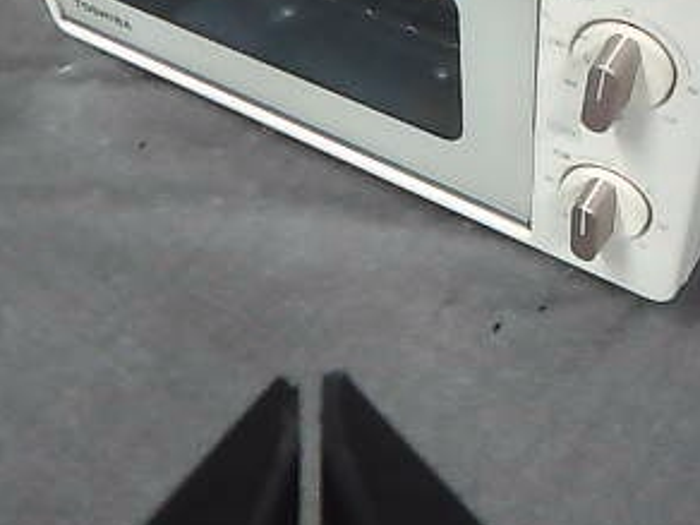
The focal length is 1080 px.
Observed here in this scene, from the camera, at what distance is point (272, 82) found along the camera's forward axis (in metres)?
0.52

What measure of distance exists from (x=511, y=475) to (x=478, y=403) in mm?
34

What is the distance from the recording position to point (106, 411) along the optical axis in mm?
483

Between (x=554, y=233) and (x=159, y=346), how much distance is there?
185 mm

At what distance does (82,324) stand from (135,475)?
8.3 centimetres

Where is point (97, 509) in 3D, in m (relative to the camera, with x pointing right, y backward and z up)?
(-0.105, -0.457, -0.102)

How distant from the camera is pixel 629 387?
46.7cm

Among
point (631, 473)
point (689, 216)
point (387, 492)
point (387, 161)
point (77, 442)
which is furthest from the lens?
point (387, 161)

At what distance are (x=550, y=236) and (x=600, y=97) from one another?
0.372 ft

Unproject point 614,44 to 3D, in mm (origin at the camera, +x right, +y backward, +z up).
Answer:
(87, -353, 72)

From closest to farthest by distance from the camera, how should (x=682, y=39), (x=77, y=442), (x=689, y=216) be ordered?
(x=682, y=39), (x=689, y=216), (x=77, y=442)

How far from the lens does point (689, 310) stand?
19.07 inches

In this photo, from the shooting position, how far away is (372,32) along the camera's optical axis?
17.44 inches

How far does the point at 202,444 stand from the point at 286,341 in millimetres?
60

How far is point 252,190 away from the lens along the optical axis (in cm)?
54.7

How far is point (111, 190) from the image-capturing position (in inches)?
21.89

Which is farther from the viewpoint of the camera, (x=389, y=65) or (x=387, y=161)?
(x=387, y=161)

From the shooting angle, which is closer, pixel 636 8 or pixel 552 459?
pixel 636 8

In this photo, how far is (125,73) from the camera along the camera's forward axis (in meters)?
0.60

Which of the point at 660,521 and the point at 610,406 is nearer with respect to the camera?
the point at 660,521

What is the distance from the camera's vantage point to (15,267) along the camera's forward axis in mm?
532

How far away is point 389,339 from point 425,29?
0.14 m

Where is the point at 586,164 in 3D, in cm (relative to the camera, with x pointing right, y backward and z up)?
(9.0, -41.5, 3.8)
